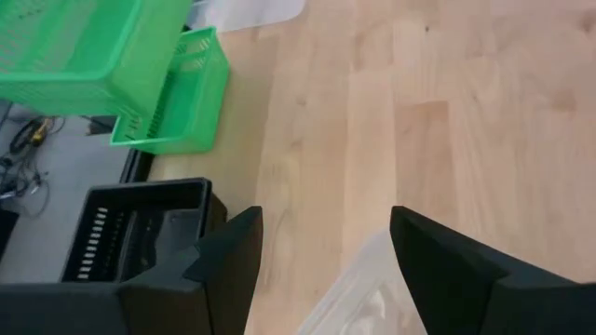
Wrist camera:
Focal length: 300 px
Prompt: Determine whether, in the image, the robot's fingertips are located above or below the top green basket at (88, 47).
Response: Below

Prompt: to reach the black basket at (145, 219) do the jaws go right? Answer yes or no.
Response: No

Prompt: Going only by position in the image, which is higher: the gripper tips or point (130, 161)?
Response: Point (130, 161)

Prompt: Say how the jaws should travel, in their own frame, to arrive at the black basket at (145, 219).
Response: Left: 186 mm, down: 112 mm and forward: 202 mm

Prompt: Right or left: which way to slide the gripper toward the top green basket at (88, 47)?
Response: Left

